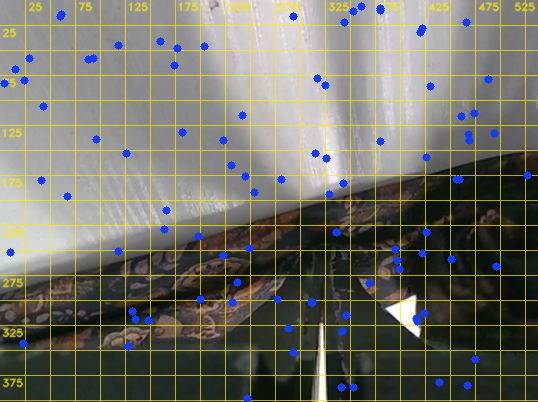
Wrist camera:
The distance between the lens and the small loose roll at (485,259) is 13.9 cm.
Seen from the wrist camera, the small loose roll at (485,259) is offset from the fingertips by 4.2 cm right.
